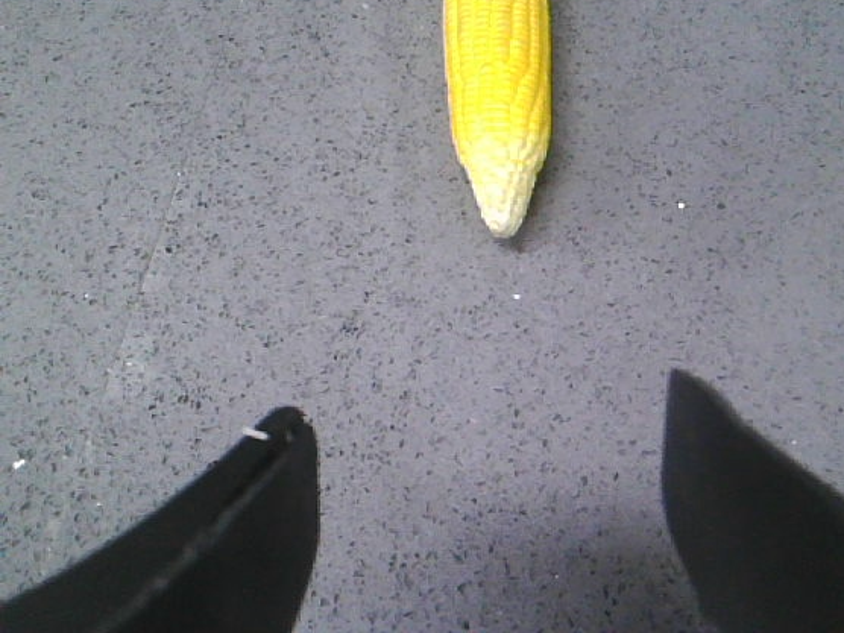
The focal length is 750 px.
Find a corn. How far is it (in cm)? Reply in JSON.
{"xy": [497, 11], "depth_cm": 32.5}
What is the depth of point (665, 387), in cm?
28.5
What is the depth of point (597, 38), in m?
0.386
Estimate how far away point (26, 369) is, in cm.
27.7
